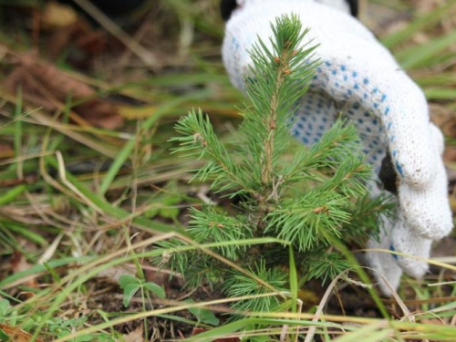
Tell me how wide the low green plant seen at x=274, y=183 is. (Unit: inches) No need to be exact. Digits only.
7
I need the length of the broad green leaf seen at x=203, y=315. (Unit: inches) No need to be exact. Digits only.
1
